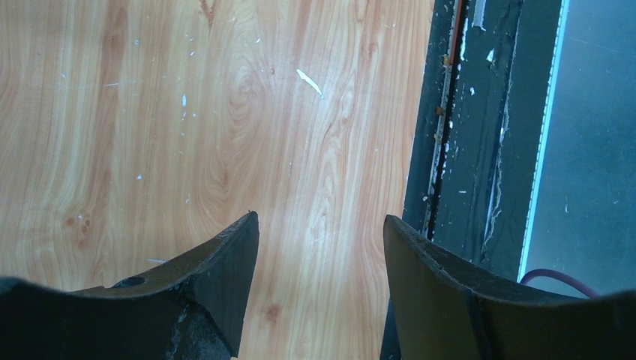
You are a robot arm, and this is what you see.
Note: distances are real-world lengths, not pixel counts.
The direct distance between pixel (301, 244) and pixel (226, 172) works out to 92 millimeters.
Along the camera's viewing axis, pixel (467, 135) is 337 millimeters out.
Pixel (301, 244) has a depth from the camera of 295 millimeters.
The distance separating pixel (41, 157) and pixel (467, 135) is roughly 373 millimeters.
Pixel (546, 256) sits 374 millimeters from the camera.
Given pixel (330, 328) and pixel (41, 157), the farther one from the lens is pixel (330, 328).
